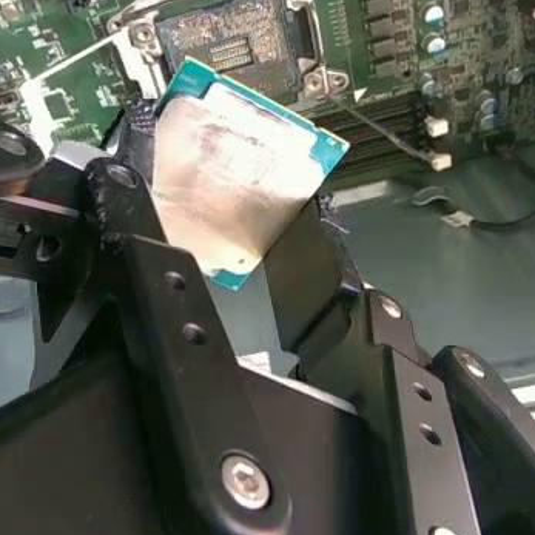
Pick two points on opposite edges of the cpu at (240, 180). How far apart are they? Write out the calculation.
Physical span ≈ 4.2 cm
Opposite edges: (156, 117), (292, 219)
Span in pixels = sqrt((292 - 156)^2 + (219 - 117)^2) = 170 px
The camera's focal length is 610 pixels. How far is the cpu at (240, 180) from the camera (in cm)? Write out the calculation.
Depth = focal length * physical span / span in pixels = 610 * 4.2 / 170 = 15.1 cm
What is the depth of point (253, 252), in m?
0.157
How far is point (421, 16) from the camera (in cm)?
27.4
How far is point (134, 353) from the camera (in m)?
0.077
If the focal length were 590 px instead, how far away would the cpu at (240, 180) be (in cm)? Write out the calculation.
Depth = focal length * physical span / span in pixels = 590 * 4.2 / 170 = 14.6 cm
